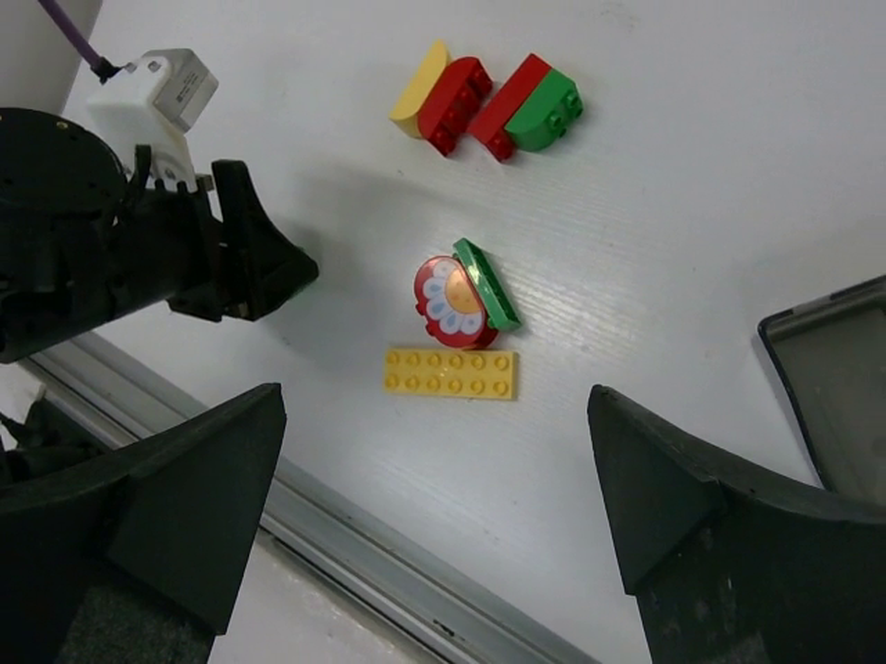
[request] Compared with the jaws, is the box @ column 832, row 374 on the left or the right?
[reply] right
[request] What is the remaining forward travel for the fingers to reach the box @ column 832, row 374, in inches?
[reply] Roughly 3.5 in ahead of the tips.
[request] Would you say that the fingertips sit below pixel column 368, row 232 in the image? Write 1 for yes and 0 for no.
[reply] 1.
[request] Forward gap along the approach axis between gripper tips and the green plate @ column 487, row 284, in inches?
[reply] I'd say 6.3 in.
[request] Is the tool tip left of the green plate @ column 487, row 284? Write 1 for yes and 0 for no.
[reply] 1
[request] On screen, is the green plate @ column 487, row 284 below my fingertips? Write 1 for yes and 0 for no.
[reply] 0.
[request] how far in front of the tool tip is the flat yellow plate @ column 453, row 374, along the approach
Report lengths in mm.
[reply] 132 mm more.
